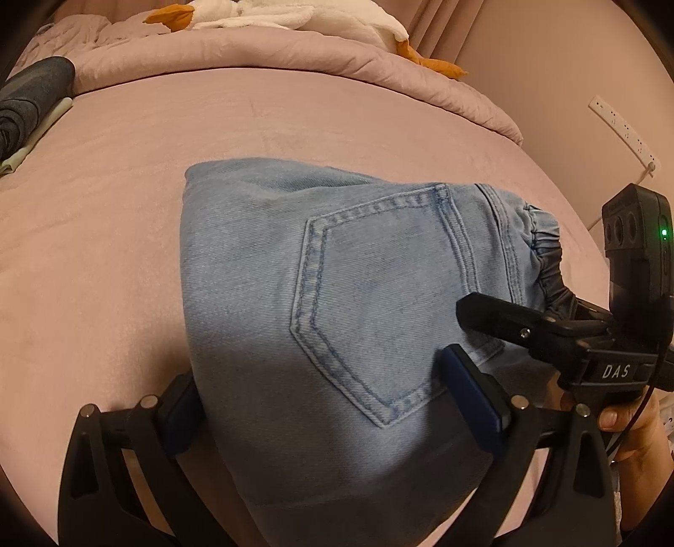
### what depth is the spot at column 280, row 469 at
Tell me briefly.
Its depth is about 7.2 cm.

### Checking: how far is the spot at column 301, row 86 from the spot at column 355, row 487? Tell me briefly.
Around 42.9 cm.

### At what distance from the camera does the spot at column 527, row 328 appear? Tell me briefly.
It's about 10.0 cm away.

